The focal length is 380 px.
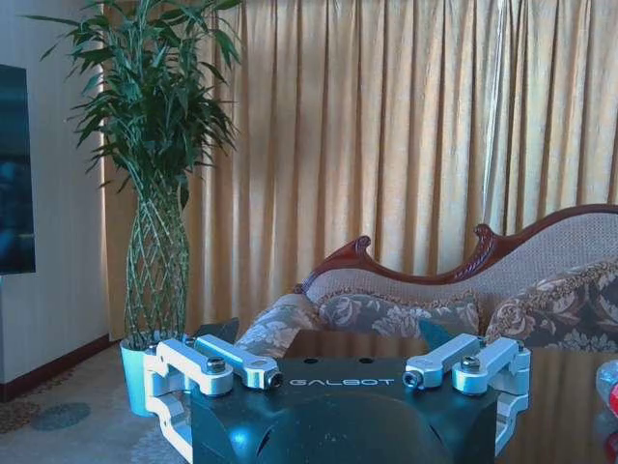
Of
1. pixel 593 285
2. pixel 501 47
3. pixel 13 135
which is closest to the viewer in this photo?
pixel 593 285

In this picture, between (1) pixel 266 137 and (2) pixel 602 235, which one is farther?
(1) pixel 266 137

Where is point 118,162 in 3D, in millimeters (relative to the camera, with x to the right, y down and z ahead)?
(-943, -363, 1852)

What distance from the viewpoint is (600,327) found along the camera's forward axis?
57.08 inches

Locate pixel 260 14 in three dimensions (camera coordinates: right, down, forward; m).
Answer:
(-0.322, -1.413, 2.396)

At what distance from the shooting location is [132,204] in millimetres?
2591

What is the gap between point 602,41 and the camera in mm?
2156

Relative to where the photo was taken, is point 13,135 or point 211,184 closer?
point 13,135

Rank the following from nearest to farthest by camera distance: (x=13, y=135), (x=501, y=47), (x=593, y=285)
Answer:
(x=593, y=285) → (x=13, y=135) → (x=501, y=47)

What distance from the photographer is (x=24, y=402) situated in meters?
1.952

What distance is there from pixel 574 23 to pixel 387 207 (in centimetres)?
147.6

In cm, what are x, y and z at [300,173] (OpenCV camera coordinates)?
(-6.6, -40.9, 245.2)

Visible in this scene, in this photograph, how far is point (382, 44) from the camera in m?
2.301

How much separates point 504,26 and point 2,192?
276.5 centimetres

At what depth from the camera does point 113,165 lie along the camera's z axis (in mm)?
2571

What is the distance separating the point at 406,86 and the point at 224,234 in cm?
148.1

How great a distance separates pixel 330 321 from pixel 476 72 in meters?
1.715

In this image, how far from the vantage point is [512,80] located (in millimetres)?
2217

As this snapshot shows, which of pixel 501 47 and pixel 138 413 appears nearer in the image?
pixel 138 413

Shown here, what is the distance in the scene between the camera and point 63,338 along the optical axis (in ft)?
7.618

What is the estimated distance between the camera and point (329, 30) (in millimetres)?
2343

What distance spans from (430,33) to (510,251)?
1389 mm

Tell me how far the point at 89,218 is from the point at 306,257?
4.798 ft
